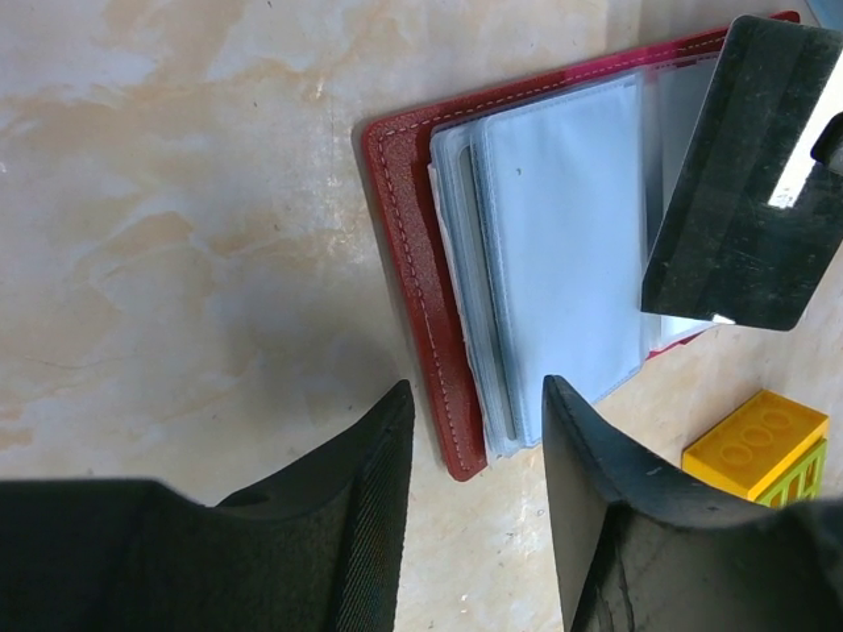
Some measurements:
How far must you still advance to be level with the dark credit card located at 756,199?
47 millimeters
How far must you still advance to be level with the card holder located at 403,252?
17 millimeters
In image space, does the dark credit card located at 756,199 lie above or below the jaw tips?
above
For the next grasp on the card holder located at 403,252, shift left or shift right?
left
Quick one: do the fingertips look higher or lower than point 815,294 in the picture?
lower
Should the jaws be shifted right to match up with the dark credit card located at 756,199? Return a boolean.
true
